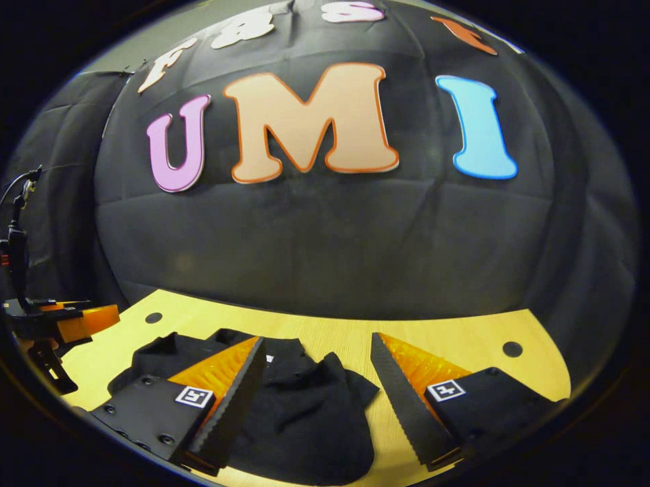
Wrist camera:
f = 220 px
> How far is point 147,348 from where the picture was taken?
Depth: 26.2 cm.
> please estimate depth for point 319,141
Its depth is about 40.0 cm.
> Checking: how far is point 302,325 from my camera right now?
About 42.5 cm.
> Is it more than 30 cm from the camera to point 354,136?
Yes.
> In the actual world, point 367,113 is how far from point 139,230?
Around 73.7 cm, point to point.
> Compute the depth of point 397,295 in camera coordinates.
Depth: 46.0 cm.
